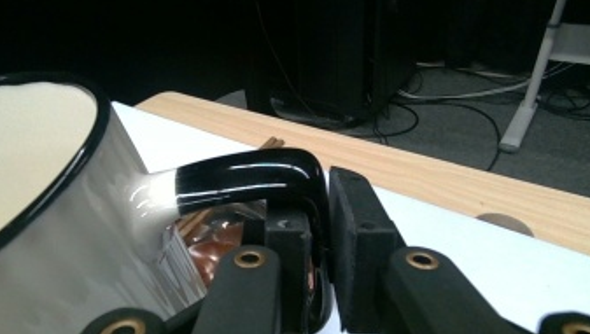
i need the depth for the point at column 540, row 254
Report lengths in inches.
approx. 11.8 in
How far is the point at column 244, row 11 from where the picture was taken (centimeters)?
approx. 149.8 cm
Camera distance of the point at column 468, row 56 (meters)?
approx. 2.181 m
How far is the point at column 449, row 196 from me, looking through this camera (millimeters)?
approx. 392 mm
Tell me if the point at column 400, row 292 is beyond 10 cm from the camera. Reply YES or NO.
NO
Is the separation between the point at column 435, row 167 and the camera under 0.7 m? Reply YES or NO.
YES
